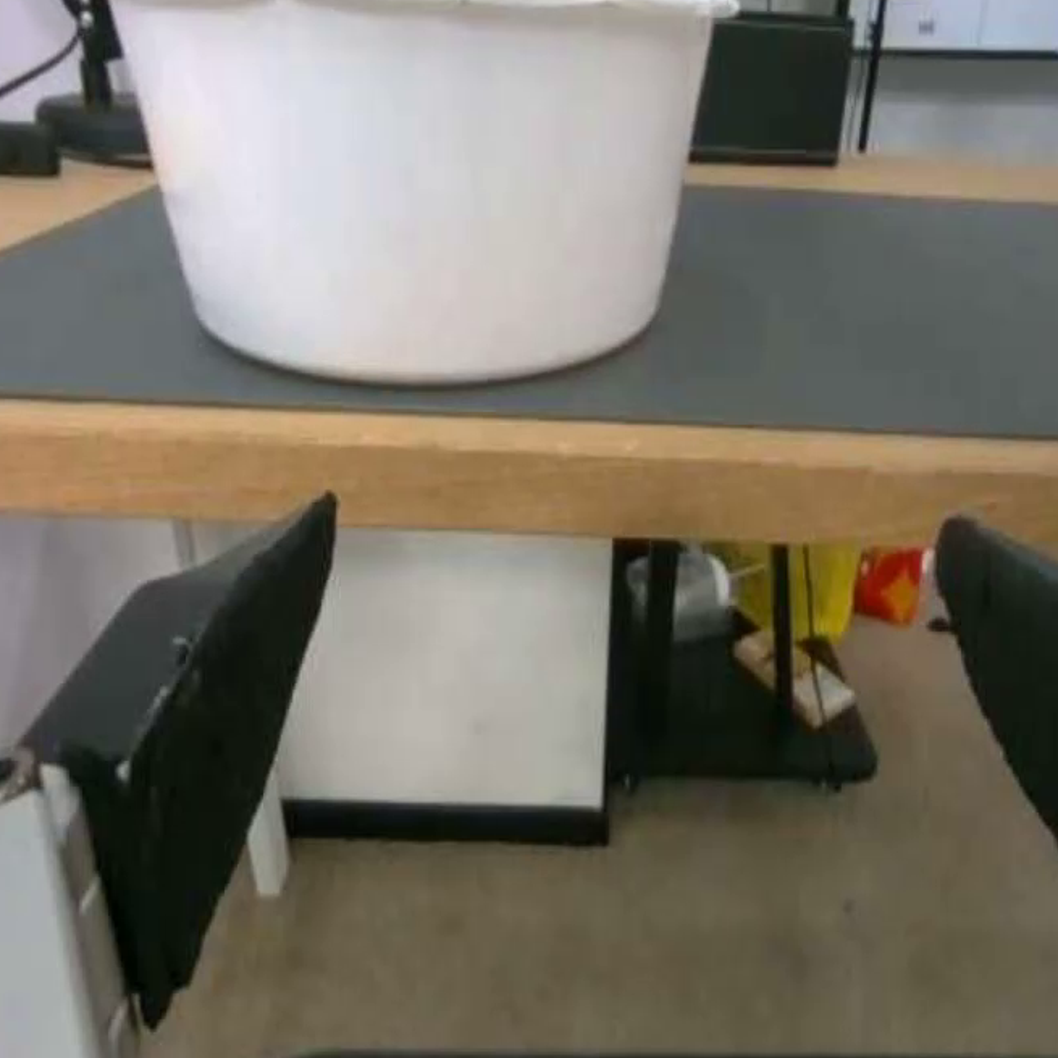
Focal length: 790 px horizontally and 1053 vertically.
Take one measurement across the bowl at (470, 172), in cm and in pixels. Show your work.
Real span ≈ 19.0 cm
Opposite edges: (155, 172), (684, 172)
Apparent span = 684 - 155 = 529 px
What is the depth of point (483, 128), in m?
0.23
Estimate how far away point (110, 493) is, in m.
0.26
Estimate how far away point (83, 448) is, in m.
0.26
